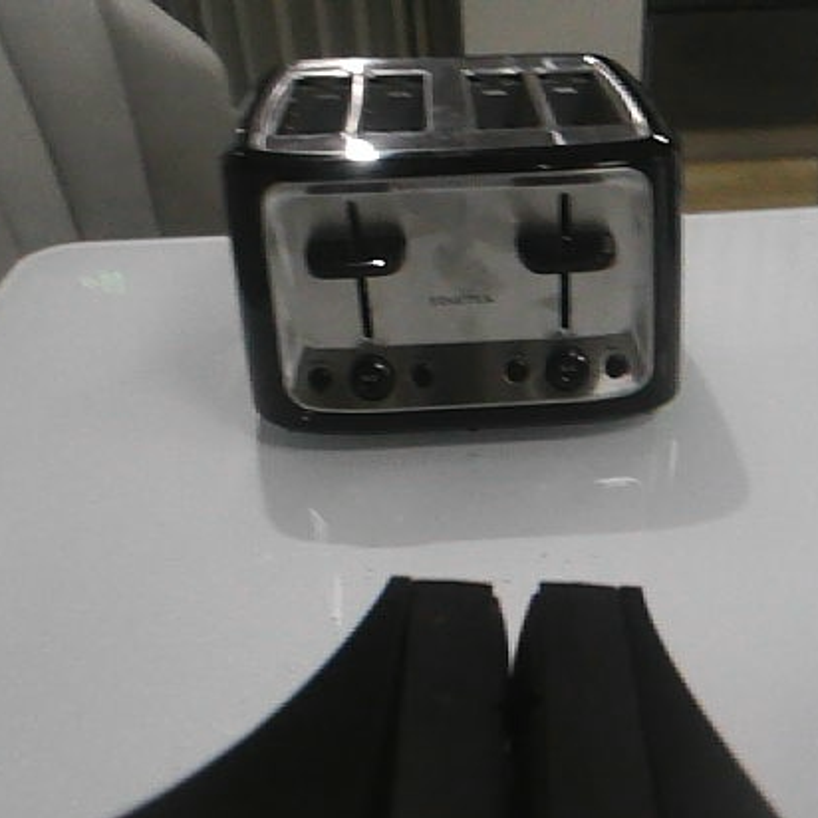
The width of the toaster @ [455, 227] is 24.7 centimetres.
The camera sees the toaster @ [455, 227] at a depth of 53.4 centimetres.
